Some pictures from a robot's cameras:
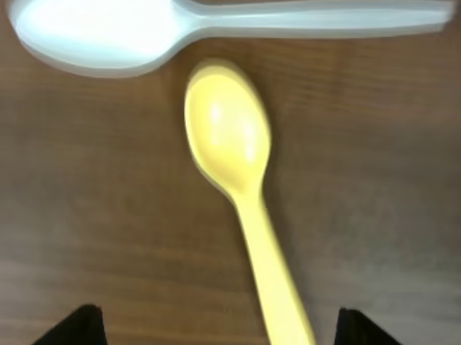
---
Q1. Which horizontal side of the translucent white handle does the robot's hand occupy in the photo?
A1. left

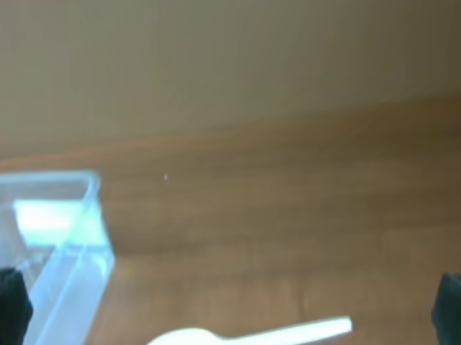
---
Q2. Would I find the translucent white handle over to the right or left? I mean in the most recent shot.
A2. right

